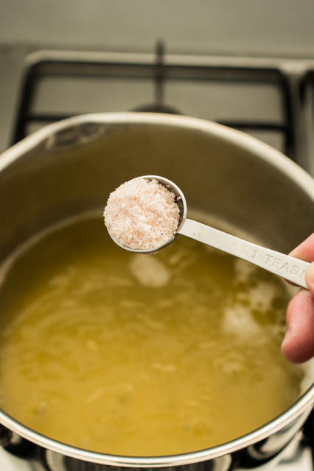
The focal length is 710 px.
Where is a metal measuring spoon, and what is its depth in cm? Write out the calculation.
Location: (228, 242)
Edges: (138, 178), (304, 275)
Span in the image = √((304 − 138)² + (275 − 178)²) = 192 px
Actual span ≈ 7.6 cm
Distance from the camera = focal length × actual span ÷ span in the image = 710 × 7.6 ÷ 192 = 28.1 cm
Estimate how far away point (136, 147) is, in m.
0.400
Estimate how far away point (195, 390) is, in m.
0.363
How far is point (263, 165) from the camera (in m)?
0.374
